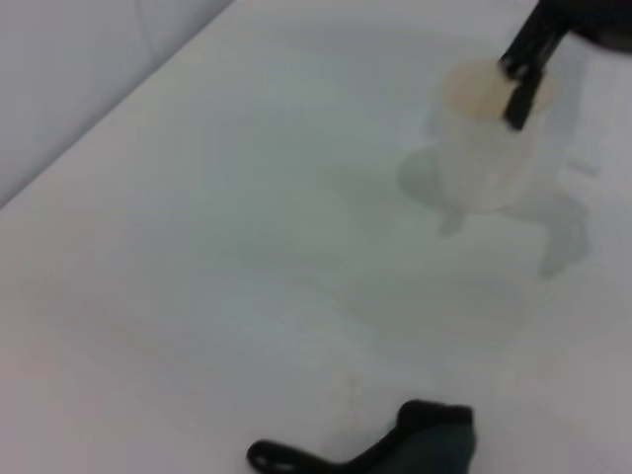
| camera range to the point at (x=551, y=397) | 12.3 inches. |
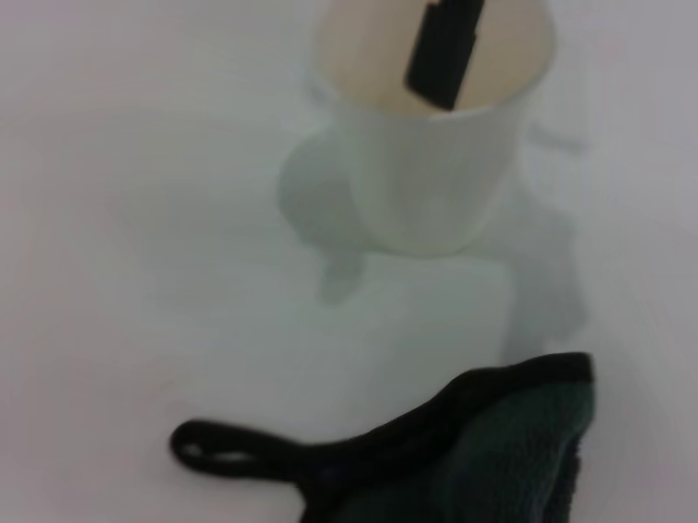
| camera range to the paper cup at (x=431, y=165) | 7.7 inches. |
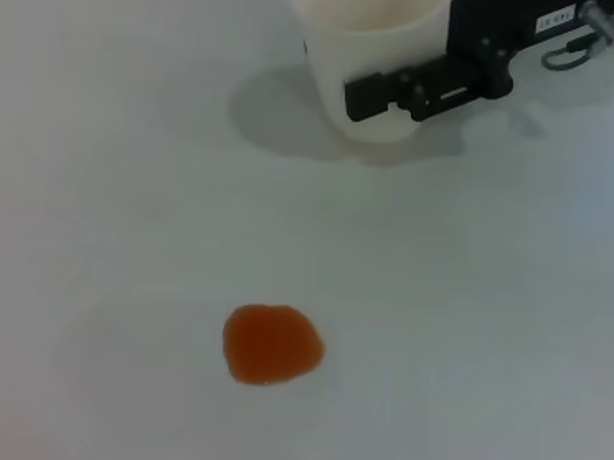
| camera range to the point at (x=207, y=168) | 18.3 inches. |
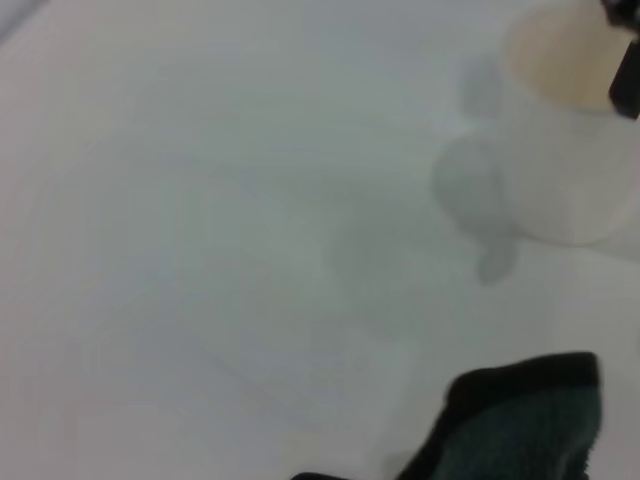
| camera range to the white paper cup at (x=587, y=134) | 10.8 inches. |
